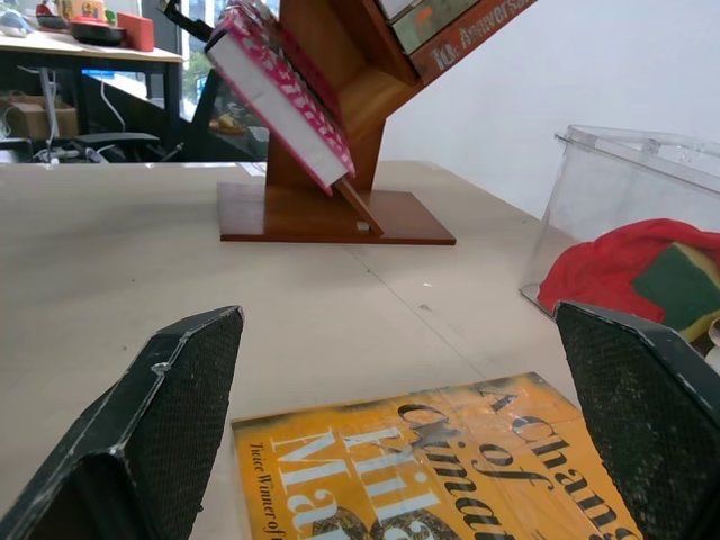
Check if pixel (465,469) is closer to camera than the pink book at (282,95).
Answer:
yes
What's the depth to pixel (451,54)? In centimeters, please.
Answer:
45.0 centimeters, roughly.
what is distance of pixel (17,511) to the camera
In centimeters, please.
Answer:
5.1 centimeters, roughly.
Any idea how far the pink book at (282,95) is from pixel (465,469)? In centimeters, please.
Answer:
It comes to 32.5 centimeters.
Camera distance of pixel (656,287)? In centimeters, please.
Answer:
Roughly 36.2 centimeters from the viewpoint.
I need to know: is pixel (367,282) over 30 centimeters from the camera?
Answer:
yes
